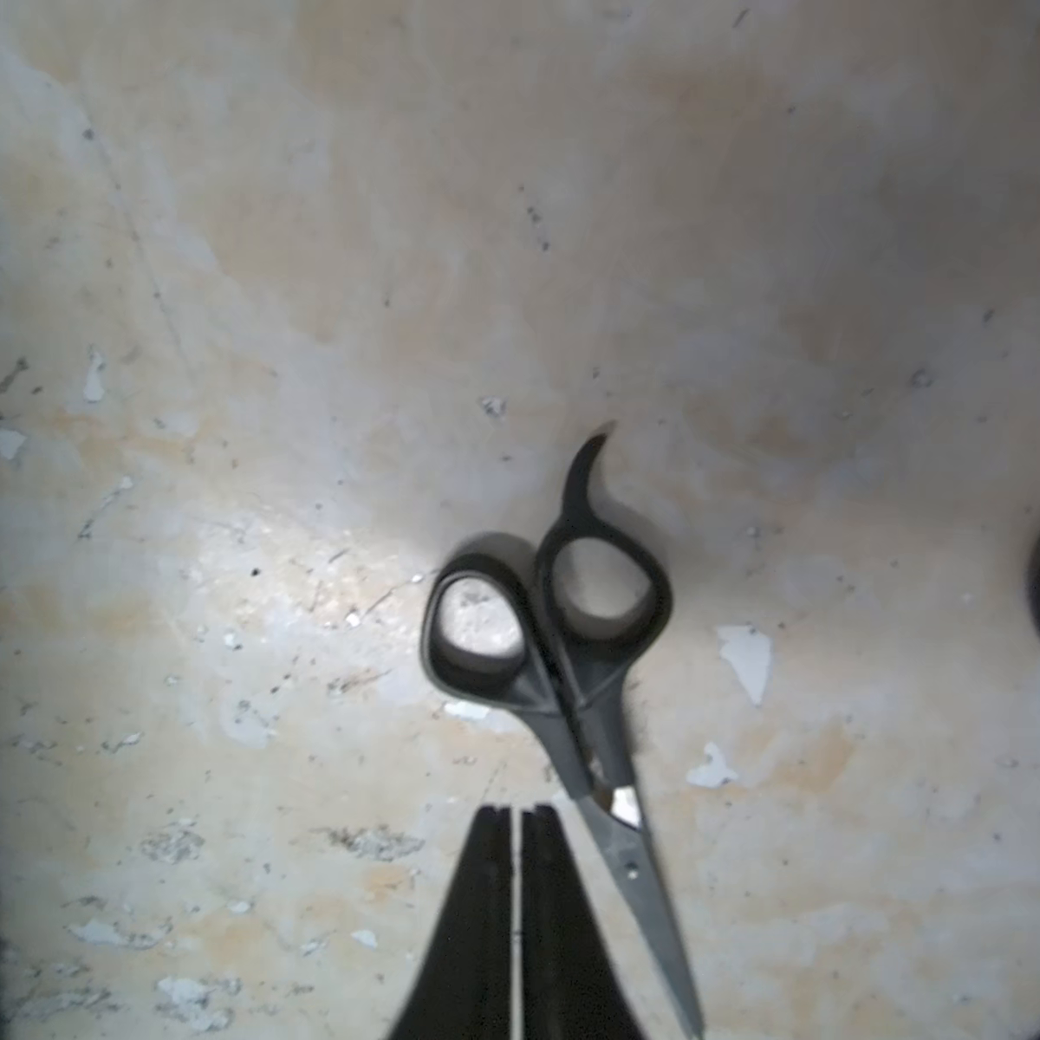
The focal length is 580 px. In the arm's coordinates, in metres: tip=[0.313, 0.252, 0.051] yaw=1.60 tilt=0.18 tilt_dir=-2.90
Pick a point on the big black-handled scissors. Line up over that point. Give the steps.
Big black-handled scissors: pixel (560, 680)
Going straight down, the gripper lands at: (503, 706)
Gap right in the image ≈ 0.013 m
Gap up in the image ≈ 0.006 m
Image right, in the arm's axes = (cos(yaw), sin(yaw)) = (cos(1.60), sin(1.60)) = (-0.029, 1.000)
Image up, in the arm's axes = (-sin(yaw), cos(yaw)) = (-1.000, -0.029)
Move = gap right · image right + gap up · image up = 0.013 · (-0.029, 1.000) + 0.006 · (-1.000, -0.029) = (-0.006, 0.013) m
New position = tip + move = (0.313, 0.252) + (-0.006, 0.013) = (0.307, 0.265) m
Length of the move = √((-0.006)² + 0.013²) = 0.014 m
Already lined up (within 0.02 m)? 0.014 < 0.02, so yes
